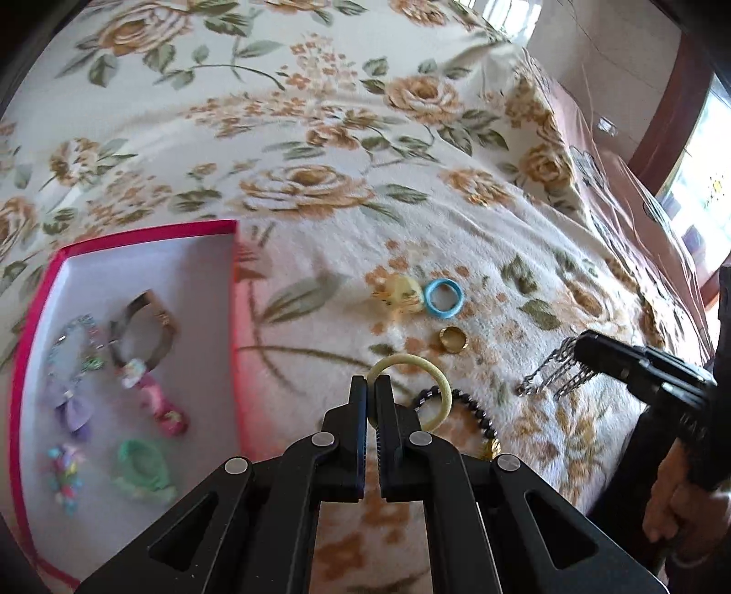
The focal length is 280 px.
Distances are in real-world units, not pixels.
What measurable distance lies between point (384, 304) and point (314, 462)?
164 millimetres

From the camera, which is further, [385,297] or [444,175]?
[444,175]

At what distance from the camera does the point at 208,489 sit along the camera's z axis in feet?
0.178

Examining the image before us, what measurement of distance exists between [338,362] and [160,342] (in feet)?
0.418

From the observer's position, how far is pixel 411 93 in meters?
0.448

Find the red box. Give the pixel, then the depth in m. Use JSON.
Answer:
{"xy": [146, 230], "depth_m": 0.184}

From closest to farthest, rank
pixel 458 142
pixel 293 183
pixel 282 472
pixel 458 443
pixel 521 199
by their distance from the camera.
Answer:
pixel 282 472 → pixel 458 443 → pixel 293 183 → pixel 521 199 → pixel 458 142

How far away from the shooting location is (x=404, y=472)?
6.9 cm

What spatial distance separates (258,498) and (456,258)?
0.263 metres

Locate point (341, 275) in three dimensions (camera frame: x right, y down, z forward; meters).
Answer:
(-0.024, -0.031, 0.232)

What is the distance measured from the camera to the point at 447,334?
8.58 inches

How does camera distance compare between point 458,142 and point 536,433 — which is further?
point 458,142

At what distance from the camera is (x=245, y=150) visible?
31.3cm

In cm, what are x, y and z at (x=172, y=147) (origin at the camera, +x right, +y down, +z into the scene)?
(-29.8, -25.0, 29.0)

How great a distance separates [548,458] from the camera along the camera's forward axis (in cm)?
15.9

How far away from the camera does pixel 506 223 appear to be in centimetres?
33.9

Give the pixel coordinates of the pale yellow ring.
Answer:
(411,390)

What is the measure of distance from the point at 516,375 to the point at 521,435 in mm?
52

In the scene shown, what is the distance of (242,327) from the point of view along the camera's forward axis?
0.189m

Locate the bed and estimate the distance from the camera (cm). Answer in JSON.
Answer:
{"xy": [320, 114], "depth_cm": 39.9}
